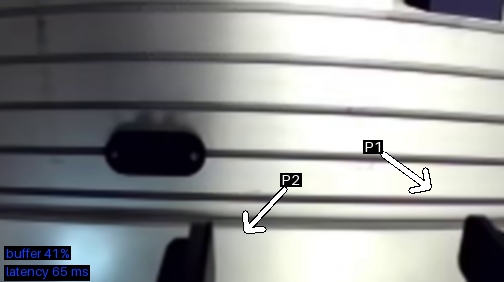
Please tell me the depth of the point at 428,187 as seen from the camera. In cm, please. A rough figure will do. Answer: Roughly 55 centimetres.
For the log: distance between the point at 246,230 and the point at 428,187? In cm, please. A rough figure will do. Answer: Roughly 21 centimetres.
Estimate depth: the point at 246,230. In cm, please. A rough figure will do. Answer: Roughly 55 centimetres.
